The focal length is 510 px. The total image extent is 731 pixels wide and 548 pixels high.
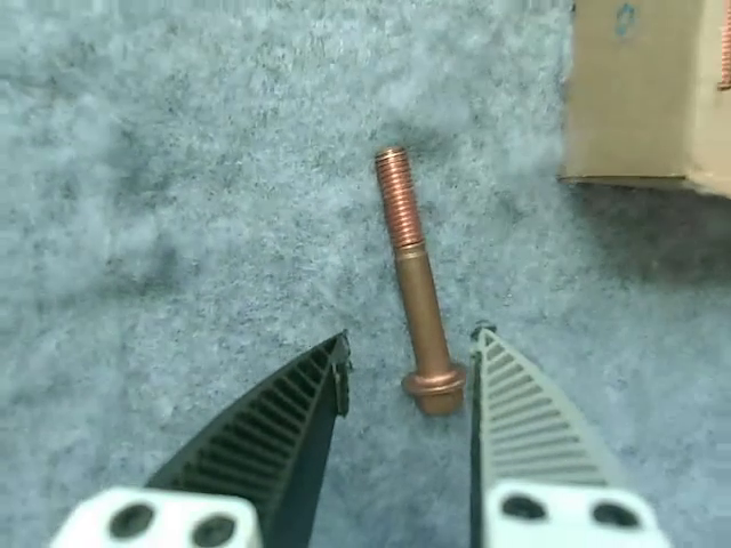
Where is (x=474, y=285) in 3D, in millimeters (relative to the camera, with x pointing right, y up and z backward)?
(33, -4, -156)

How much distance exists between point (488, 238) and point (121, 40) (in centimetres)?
11.2

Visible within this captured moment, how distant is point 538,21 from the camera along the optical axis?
14.9 cm

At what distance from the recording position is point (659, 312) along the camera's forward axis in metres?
0.169

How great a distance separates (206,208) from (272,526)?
0.087 metres

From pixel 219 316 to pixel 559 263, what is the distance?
0.338 ft

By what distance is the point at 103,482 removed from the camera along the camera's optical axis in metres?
0.144

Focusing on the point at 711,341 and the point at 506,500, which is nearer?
the point at 506,500

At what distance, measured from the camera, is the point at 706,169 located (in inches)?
4.26

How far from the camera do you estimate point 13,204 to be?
0.130m

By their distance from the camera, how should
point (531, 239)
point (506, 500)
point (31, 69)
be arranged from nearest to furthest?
point (506, 500), point (31, 69), point (531, 239)

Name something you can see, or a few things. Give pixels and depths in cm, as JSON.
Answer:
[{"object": "copper threaded bolt", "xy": [414, 268], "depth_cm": 14.4}, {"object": "grey carpeted bench", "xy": [173, 171], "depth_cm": 13.6}]

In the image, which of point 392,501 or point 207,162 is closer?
point 207,162

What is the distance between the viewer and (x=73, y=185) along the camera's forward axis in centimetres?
13.2

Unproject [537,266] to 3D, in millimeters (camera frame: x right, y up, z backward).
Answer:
(53, 2, -159)

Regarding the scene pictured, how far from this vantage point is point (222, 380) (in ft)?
0.478

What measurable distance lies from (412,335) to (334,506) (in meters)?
0.059

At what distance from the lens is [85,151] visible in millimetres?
131
